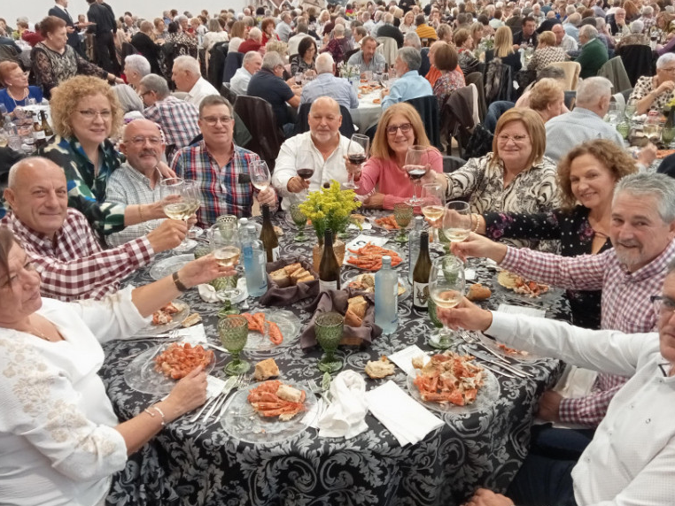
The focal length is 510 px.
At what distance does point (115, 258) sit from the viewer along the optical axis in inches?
84.1

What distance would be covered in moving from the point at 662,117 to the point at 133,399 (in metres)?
4.78

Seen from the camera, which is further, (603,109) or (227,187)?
(603,109)

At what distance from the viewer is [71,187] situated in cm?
265

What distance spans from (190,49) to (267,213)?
8.66 metres

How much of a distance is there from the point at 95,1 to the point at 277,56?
7.56 m

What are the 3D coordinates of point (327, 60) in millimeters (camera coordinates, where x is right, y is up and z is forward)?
(-110, 2169, 5766)

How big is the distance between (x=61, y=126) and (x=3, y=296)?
5.93 feet

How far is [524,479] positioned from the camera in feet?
5.66

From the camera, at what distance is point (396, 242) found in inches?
99.9

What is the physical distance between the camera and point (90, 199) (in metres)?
2.71

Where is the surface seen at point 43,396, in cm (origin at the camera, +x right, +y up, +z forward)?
(-75, -37, 135)

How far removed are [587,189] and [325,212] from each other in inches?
45.6

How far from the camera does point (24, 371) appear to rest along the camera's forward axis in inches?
52.9

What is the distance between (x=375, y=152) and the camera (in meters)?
3.29

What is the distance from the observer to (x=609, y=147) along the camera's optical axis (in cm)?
221

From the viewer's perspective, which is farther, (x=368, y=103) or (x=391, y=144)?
(x=368, y=103)

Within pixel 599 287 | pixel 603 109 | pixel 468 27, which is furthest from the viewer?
pixel 468 27

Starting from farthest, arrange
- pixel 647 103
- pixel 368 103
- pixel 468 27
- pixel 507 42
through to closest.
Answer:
pixel 468 27
pixel 507 42
pixel 368 103
pixel 647 103

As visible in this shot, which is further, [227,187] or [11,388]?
[227,187]

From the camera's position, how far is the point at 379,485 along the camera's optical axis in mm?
1433

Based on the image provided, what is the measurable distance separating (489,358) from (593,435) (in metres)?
0.50

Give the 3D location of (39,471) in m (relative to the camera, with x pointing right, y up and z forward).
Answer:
(-0.81, -0.59, 1.43)
